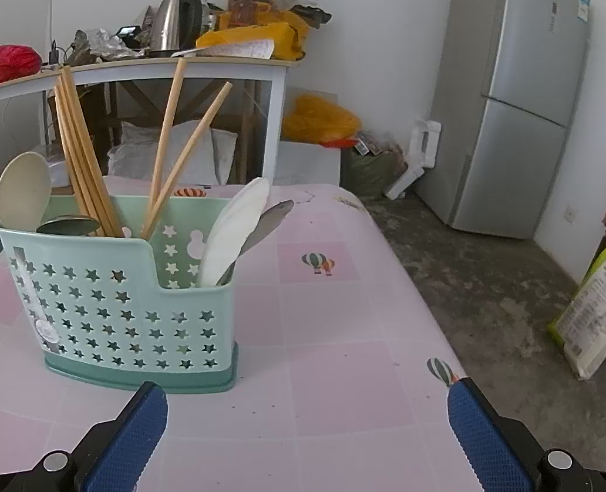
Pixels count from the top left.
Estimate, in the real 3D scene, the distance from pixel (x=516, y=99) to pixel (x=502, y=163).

roughly 0.33 m

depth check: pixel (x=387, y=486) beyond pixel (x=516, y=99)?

nope

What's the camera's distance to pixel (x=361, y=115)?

roughly 1.99 m

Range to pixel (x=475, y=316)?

roughly 1.16 m

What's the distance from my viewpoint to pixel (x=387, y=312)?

roughly 0.37 m

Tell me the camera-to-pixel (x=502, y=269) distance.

roughly 1.48 m

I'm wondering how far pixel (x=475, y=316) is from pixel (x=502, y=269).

roughly 0.46 m

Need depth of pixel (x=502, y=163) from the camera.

roughly 1.54 m

